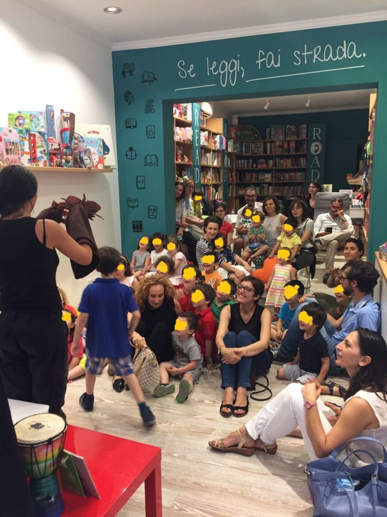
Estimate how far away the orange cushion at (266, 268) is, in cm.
424.6
